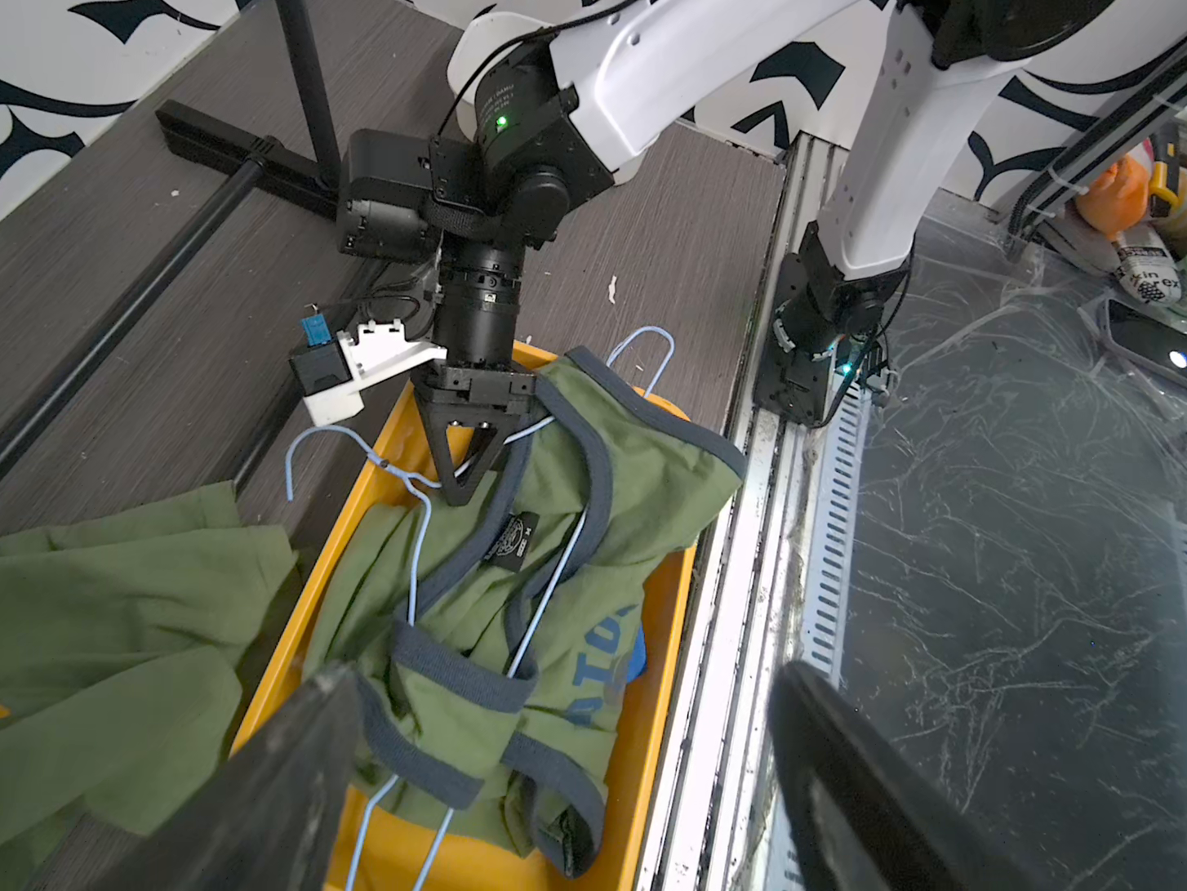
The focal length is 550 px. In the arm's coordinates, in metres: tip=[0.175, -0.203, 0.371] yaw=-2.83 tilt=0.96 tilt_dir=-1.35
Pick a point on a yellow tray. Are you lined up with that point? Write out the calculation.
Yellow tray: pixel (470, 862)
Going straight down, the gripper lands at: (500, 696)
Offset right in the picture ≈ -0.012 m
Offset up in the picture ≈ -0.091 m
Picture right, in the arm's axes = (cos(yaw), sin(yaw)) = (cos(-2.83), sin(-2.83)) = (-0.952, -0.307)
Picture up, in the arm's axes = (-sin(yaw), cos(yaw)) = (0.307, -0.952)
Move = offset right × picture right + offset up × picture up = -0.012 × (-0.952, -0.307) + (-0.091) × (0.307, -0.952) = (-0.017, 0.090) m
Goal = tip + move = (0.175, -0.203) + (-0.017, 0.090) = (0.158, -0.113) m
Distance to move = √((-0.017)² + 0.090²) = 0.092 m
Lined up (within 0.02 m)? 0.092 ≥ 0.02, so no
